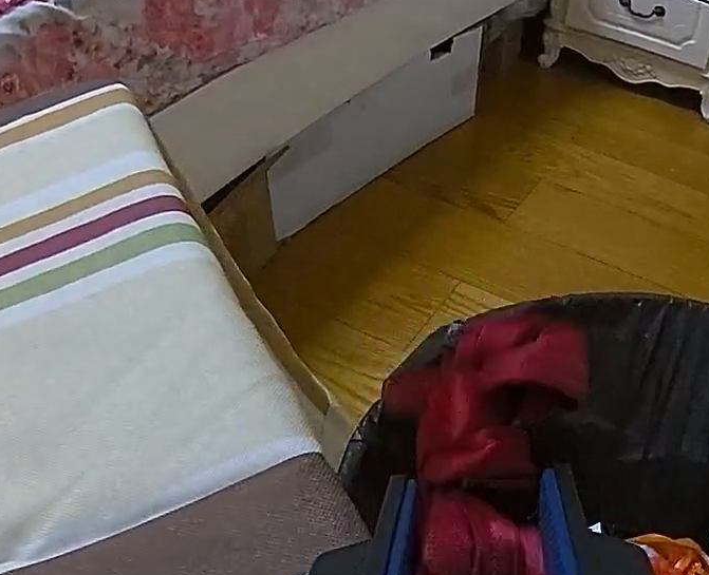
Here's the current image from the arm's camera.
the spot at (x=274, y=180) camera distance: 110 cm
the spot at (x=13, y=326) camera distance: 19 cm
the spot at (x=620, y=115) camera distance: 155 cm
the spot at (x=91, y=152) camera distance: 27 cm
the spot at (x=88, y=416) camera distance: 17 cm
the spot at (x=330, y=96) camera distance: 105 cm
